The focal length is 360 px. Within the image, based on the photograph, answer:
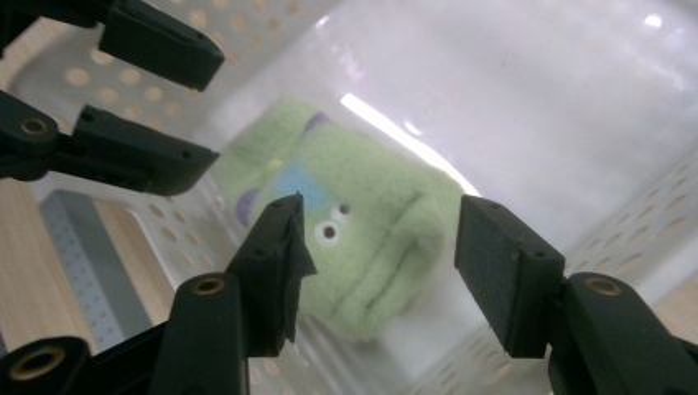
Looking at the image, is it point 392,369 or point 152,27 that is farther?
point 392,369

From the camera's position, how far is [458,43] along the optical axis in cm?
20.2

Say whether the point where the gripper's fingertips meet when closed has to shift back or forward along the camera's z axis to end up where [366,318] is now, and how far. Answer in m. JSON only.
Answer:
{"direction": "forward", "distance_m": 0.021}

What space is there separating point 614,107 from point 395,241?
134mm

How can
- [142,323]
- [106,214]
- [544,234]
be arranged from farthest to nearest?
[106,214] → [544,234] → [142,323]

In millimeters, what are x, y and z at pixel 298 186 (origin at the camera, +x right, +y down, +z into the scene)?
(-20, -4, 145)

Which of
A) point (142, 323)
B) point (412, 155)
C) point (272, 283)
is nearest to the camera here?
point (272, 283)

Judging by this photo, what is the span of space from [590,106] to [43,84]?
0.253 meters

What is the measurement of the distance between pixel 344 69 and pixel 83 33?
128 millimetres

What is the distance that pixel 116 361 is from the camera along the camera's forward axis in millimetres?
57

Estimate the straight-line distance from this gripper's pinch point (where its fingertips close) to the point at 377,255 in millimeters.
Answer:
28

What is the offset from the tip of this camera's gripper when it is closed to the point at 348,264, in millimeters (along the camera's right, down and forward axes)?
(-9, 19, 27)

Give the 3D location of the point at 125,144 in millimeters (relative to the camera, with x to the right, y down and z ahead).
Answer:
(-64, -15, 103)

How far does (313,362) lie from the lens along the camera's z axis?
0.578 feet

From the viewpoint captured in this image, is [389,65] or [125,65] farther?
[389,65]

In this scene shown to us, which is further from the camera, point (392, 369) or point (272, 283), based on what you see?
point (392, 369)

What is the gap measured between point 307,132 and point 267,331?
0.333 ft

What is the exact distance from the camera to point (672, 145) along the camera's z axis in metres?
0.163

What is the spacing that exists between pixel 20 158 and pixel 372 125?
151 millimetres

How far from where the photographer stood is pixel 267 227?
80 mm

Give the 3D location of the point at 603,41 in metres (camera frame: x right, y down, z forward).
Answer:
(0.131, -0.080, 0.182)

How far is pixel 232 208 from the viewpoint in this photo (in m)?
0.170

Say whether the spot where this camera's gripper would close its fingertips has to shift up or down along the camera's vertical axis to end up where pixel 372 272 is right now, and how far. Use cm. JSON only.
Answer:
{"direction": "down", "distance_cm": 2.2}

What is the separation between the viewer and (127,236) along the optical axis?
0.718 ft

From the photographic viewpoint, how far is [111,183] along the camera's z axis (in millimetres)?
111

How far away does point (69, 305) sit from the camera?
216 mm
